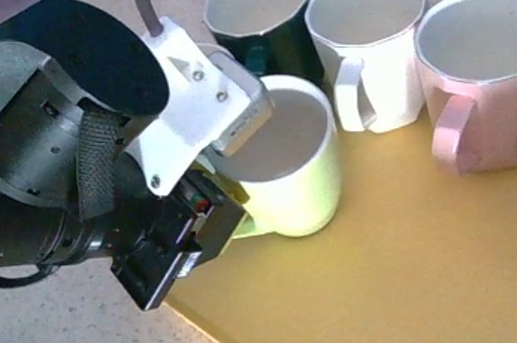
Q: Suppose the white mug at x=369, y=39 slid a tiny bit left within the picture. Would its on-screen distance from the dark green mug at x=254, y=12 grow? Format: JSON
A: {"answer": "no"}
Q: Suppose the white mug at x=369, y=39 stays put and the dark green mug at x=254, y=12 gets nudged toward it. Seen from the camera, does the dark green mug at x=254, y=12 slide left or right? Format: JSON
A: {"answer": "right"}
